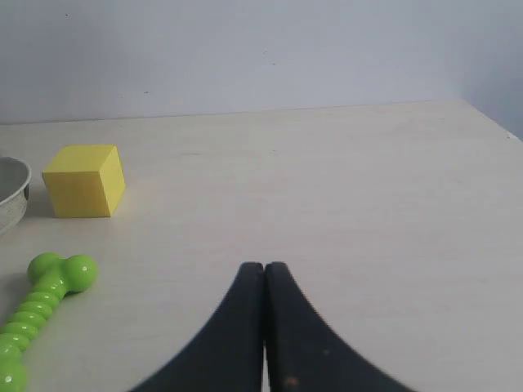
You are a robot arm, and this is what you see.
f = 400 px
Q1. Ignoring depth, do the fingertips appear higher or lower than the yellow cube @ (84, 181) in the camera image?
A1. Lower.

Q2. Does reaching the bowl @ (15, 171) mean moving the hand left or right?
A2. Left.

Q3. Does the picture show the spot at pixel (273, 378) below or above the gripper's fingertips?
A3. Below.

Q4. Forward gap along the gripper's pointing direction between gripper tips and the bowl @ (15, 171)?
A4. Roughly 31 cm.

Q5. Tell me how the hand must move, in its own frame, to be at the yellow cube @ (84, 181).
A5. Left by 18 cm; down by 7 cm; forward by 29 cm.

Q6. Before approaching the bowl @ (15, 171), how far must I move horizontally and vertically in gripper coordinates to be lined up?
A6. Left by 26 cm; down by 7 cm.

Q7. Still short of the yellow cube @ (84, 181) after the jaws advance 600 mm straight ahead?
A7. No.

